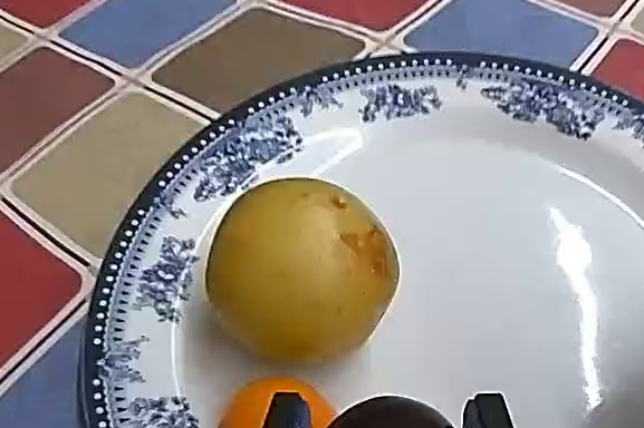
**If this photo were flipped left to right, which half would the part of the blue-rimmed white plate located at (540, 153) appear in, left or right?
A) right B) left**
B

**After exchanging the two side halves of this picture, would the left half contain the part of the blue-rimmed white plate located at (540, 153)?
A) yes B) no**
A

